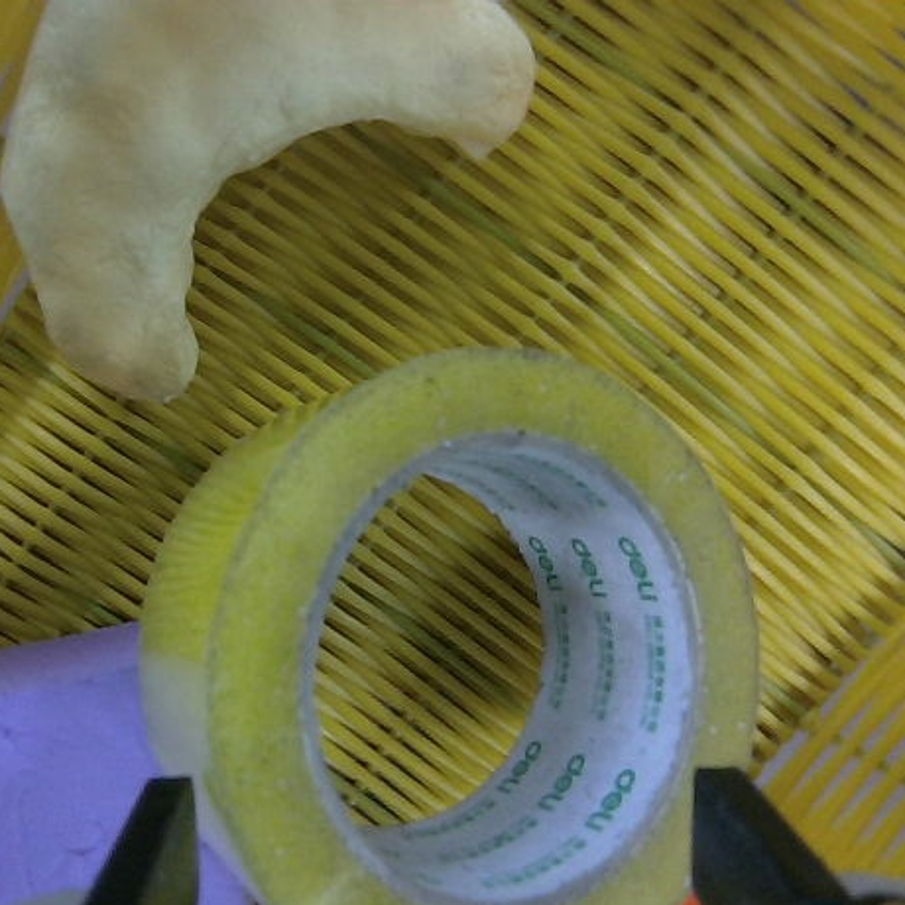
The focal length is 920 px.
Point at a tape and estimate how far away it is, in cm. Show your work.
Pixel: (567, 846)
Edges: (144, 646), (754, 646)
Size in pixels = 754 - 144 = 610 px
Real size ≈ 11.6 cm
Depth = focal length * real size / size in pixels = 920 * 11.6 / 610 = 17.5 cm
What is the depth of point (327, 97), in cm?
18.3
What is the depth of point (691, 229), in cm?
21.3
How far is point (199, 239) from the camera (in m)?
0.222
